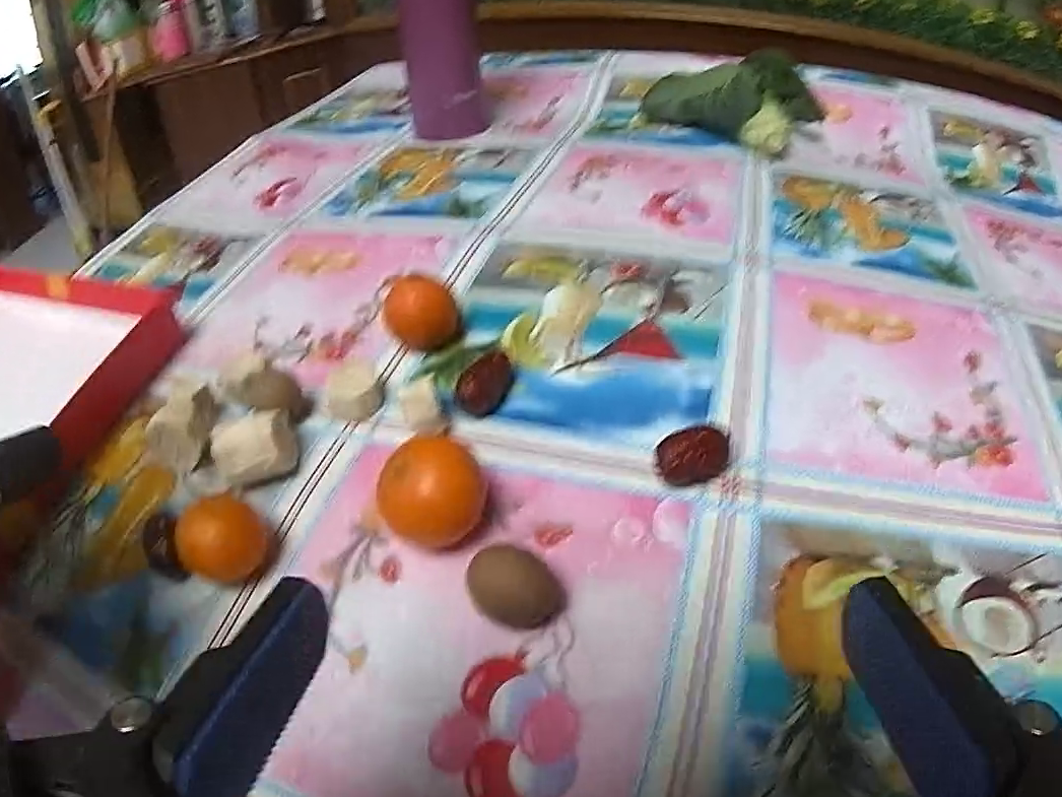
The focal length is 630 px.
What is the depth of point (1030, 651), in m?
0.15
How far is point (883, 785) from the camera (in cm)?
13.0
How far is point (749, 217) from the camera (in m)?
0.35
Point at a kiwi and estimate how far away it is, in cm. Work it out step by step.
Location: (515, 584)
Endpoints: (481, 549), (546, 627)
Size in pixels = √((546 - 481)² + (627 - 549)²) = 102 px
Actual size ≈ 2.9 cm
Distance = focal length · actual size / size in pixels = 630 · 2.9 / 102 = 17.9 cm
